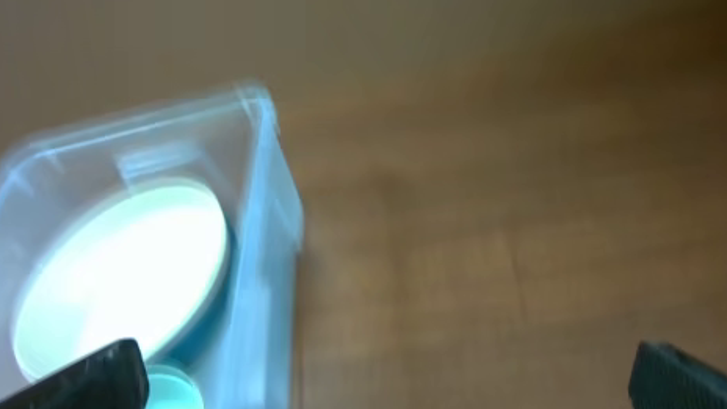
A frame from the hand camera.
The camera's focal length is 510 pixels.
- nearer of point (x=57, y=113) and point (x=332, y=204): point (x=332, y=204)
- point (x=583, y=35) camera distance: 25.1 inches
- point (x=715, y=123) depth estimate: 19.3 inches
- point (x=337, y=32) camera depth: 24.5 inches
- sensor-to-point (x=108, y=334) distance: 19.0 inches
- point (x=303, y=179) distance from lens: 23.6 inches
- straight-line distance point (x=332, y=204) to point (x=303, y=179): 2.4 inches
